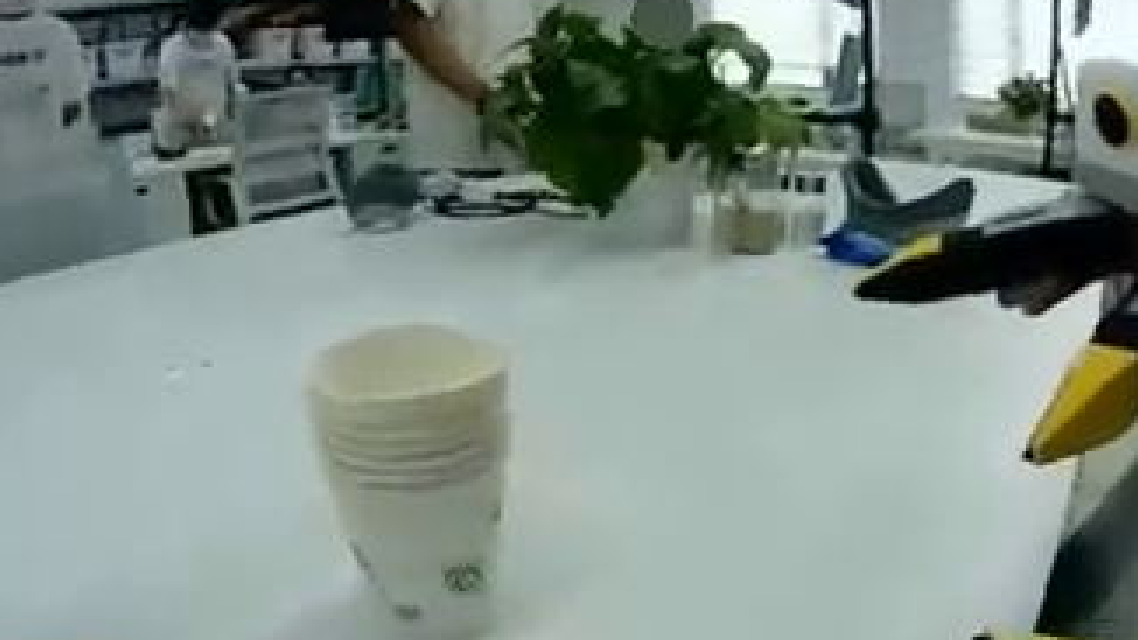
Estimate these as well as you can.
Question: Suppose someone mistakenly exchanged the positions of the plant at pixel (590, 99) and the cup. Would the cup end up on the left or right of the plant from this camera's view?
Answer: right

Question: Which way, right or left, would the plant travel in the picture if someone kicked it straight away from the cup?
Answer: right

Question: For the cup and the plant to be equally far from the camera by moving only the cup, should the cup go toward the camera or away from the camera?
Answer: away from the camera

